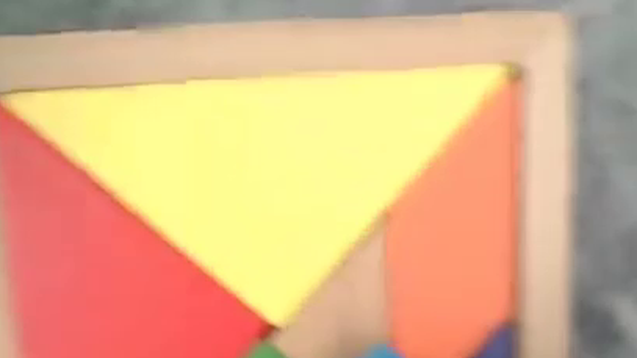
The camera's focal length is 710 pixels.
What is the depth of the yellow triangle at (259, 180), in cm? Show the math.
True span ≈ 5.0 cm
Edges: (253, 78), (268, 323)
Span in the image = √((268 - 253)² + (323 - 78)²) = 245 px
Distance from the camera = focal length · true span / span in the image = 710 · 5.0 / 245 = 14.5 cm
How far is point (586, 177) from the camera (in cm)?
15.7
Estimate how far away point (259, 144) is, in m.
0.144
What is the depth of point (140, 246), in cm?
14.4
